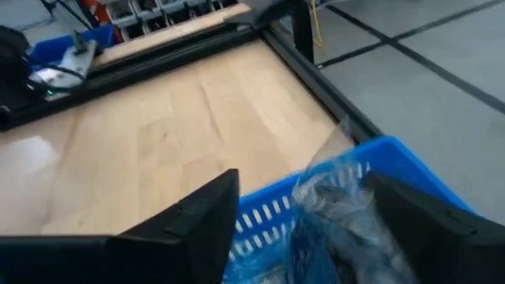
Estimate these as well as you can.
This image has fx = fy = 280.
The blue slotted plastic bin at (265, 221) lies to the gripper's left.
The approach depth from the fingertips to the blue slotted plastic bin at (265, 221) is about 4.5 centimeters.
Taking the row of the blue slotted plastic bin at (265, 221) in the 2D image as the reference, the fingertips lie above it.
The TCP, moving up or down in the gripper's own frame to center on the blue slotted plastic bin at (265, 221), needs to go 5.5 centimeters down.
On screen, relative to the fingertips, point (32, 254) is lower.
